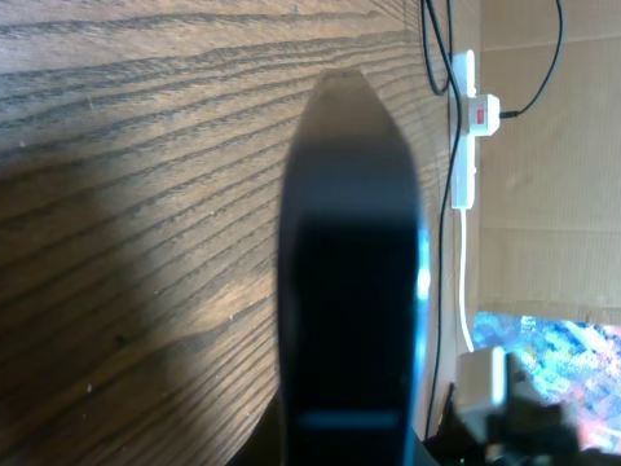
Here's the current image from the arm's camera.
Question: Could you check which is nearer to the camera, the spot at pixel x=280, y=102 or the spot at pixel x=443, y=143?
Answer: the spot at pixel x=280, y=102

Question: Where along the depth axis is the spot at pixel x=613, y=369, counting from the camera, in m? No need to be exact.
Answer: roughly 0.91 metres

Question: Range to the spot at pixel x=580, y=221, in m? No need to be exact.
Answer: roughly 0.85 metres

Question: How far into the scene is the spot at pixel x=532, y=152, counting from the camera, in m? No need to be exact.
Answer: roughly 0.86 metres

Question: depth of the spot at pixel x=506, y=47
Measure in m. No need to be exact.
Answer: roughly 0.84 metres

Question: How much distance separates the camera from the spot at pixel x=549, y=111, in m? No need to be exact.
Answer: roughly 0.83 metres

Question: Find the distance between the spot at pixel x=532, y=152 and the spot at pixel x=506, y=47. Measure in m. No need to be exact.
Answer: roughly 0.22 metres

